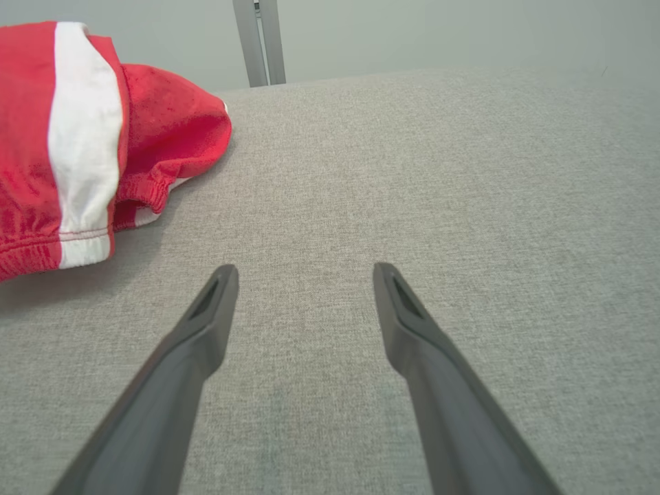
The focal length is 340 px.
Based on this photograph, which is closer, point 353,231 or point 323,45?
point 353,231

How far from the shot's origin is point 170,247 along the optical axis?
19.9 centimetres

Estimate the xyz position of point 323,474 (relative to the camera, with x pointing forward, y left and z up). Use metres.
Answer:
(0.132, 0.003, -0.089)

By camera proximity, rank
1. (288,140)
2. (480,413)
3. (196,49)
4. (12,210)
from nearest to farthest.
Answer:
(480,413) → (12,210) → (288,140) → (196,49)

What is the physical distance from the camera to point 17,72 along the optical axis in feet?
0.535

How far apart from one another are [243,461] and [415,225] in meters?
0.153

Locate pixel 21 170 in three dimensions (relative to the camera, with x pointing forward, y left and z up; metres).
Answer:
(0.148, 0.152, 0.038)

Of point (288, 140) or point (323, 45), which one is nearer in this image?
point (288, 140)

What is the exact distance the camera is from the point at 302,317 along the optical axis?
0.171 meters

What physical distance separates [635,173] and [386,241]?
18.5cm

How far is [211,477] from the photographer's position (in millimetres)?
130

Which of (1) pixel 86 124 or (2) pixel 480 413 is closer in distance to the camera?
(2) pixel 480 413

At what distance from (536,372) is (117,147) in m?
0.234

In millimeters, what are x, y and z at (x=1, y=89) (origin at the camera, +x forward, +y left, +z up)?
(154, 172, 83)

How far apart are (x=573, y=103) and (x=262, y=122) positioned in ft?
0.921

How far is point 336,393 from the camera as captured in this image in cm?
15.0

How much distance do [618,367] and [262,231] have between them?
0.614ft

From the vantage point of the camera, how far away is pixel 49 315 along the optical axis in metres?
0.170

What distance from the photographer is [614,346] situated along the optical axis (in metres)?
0.165

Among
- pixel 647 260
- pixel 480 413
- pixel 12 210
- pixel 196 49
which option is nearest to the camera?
pixel 480 413

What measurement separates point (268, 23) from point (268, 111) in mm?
398

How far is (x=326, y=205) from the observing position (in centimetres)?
22.3

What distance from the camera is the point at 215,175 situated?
24.7 cm
